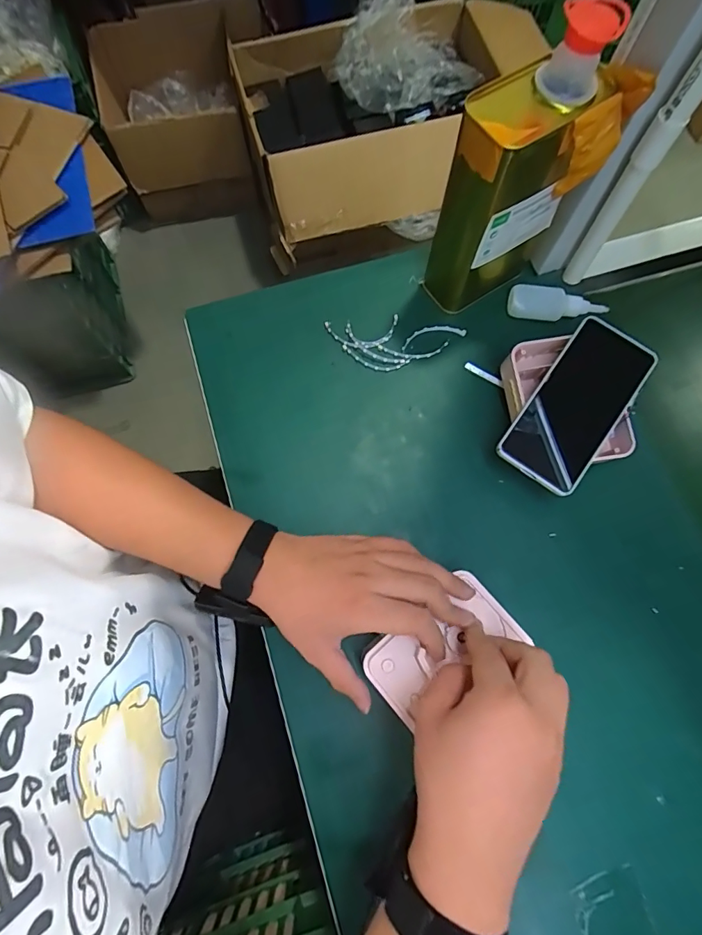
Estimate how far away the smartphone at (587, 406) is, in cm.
42.7
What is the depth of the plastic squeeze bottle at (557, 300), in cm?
50.8
